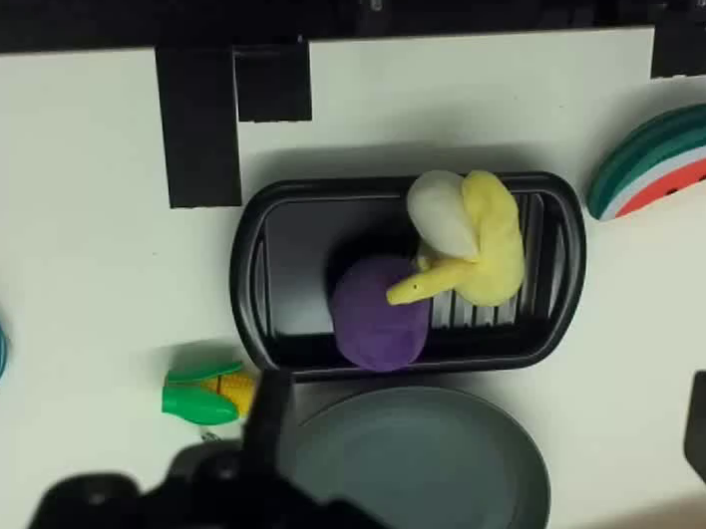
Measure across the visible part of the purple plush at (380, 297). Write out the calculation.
True span: about 7.9 cm
Edges: (380, 256), (380, 371)
Apparent span = 371 - 256 = 115 px
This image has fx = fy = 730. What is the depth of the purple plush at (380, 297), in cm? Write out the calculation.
Depth = focal length * true span / apparent span = 730 * 7.9 / 115 = 50.1 cm
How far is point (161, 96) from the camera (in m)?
0.481
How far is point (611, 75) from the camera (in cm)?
50.8
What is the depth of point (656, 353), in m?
0.605
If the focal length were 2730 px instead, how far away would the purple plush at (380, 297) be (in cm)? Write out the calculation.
Depth = focal length * true span / apparent span = 2730 * 7.9 / 115 = 187.5 cm
